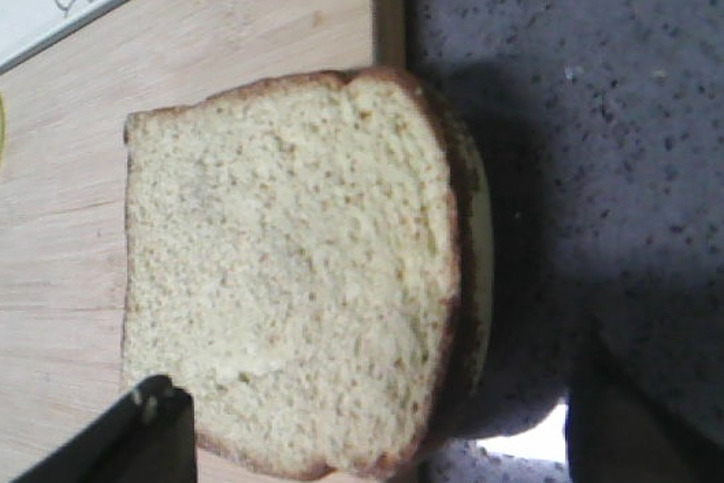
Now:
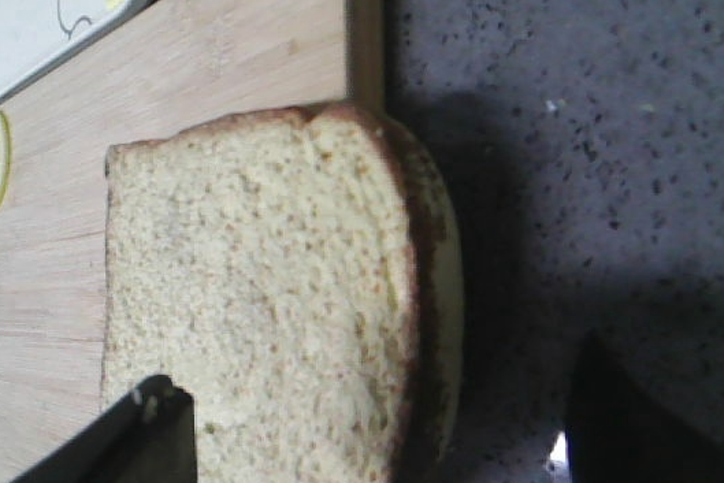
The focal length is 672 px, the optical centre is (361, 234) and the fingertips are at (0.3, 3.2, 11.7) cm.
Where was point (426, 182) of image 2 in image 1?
[461, 138]
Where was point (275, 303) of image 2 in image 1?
[313, 254]
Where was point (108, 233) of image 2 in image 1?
[129, 198]
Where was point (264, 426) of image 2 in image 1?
[303, 369]
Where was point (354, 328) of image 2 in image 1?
[395, 272]
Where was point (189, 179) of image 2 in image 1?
[218, 143]
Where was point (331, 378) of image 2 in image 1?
[372, 320]
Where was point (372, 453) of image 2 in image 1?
[415, 385]
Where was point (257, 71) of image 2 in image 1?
[280, 42]
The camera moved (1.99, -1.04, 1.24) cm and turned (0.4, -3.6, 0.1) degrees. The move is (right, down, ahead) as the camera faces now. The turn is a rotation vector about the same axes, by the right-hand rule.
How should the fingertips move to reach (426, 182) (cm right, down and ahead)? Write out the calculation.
Same point in image 1: (461, 138)
Lens distortion: small
Without the rotation = (461, 138) rotated by (-0.4, 3.6, -0.1) degrees = (504, 142)
Disparity in x = 504 − 426 = 78 px
Pixels from centre = 504 − 361 = 143 px
Depth = (focal length × move right − pixels from centre × move ahead) / disparity = (672 × 1.99 − 143 × 1.24) / 78 = (1337.28 − 177.32) / 78 = 1159.96 / 78 = 14.9 cm
Right of the camera = (x − centre x) × depth / focal length = (426 − 361) × 14.9 / 672 = 1.4 cm
Down from the camera = (y − centre y) × depth / focal length = (182 − 234) × 14.9 / 672 = -1.2 cm
From the fingertips = (right, down, depth) − fingertips = (1.4, -1.2, 14.9) − (0.3, 3.2, 11.7) = (1.1, -4.4, 3.2) cm
If I closed now, would that point be between the fingertips? no
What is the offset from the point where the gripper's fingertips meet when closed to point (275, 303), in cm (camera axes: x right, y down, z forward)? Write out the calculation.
Same point in image 1: (313, 254)
Lens distortion: small
Without the rotation = (313, 254) rotated by (-0.4, 3.6, -0.1) degrees = (355, 259)
Disparity in x = 355 − 275 = 80 px
Pixels from centre = 355 − 361 = -6 px
Depth = (focal length × move right − pixels from centre × move ahead) / disparity = (672 × 1.99 − (-6) × 1.24) / 80 = (1337.28 − (-7.44)) / 80 = 1344.72 / 80 = 16.8 cm
Right of the camera = (x − centre x) × depth / focal length = (275 − 361) × 16.8 / 672 = -2.1 cm
Down from the camera = (y − centre y) × depth / focal length = (303 − 234) × 16.8 / 672 = 1.7 cm
From the fingertips = (right, down, depth) − fingertips = (-2.1, 1.7, 16.8) − (0.3, 3.2, 11.7) = (-2.4, -1.5, 5.1) cm
If I closed now, would that point be between the fingertips? no
